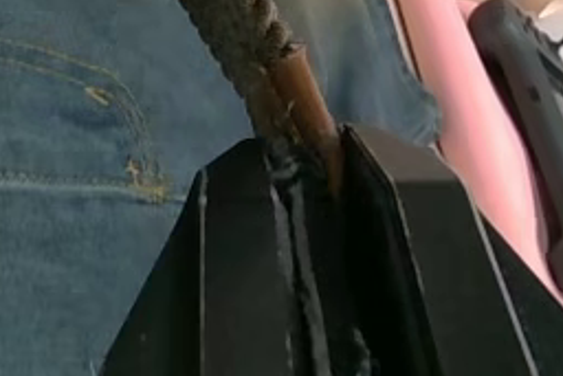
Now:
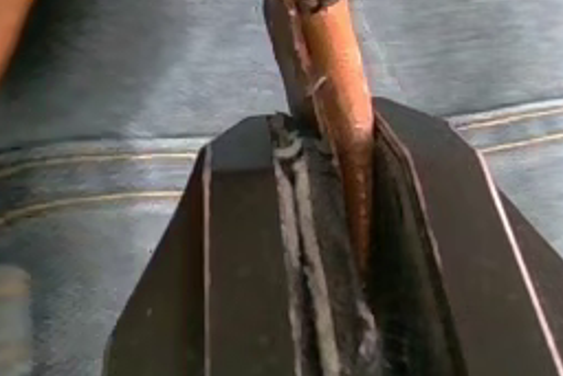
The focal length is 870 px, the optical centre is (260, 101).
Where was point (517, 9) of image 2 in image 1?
hidden
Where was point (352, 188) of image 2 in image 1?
on the gripper
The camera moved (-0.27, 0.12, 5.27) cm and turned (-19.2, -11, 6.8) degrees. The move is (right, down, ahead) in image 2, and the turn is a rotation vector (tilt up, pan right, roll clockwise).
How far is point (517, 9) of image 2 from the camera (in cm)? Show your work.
In image 1: hidden, so can't triangulate
Depth by eye ~ 20.7 cm
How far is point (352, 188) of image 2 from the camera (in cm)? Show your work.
In image 1: it moves with the camera, so can't triangulate
Depth by eye ~ 8.1 cm
